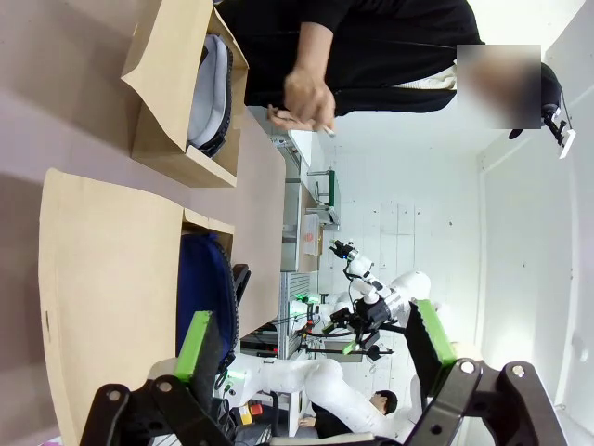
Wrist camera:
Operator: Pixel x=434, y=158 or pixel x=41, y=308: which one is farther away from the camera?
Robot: Pixel x=434, y=158
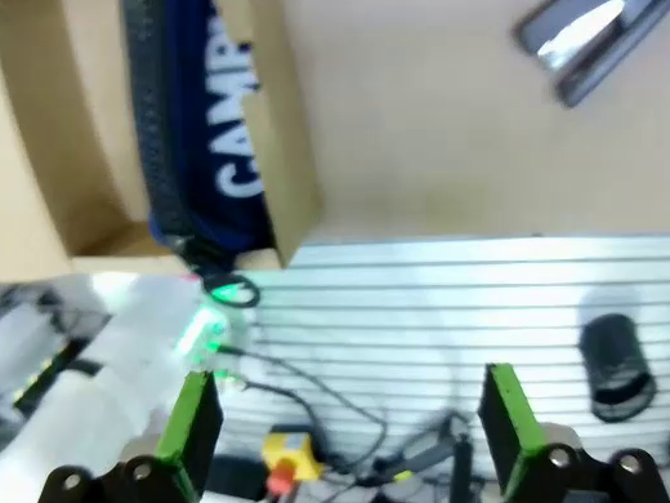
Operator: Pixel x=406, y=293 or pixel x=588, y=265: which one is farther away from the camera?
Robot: Pixel x=406, y=293
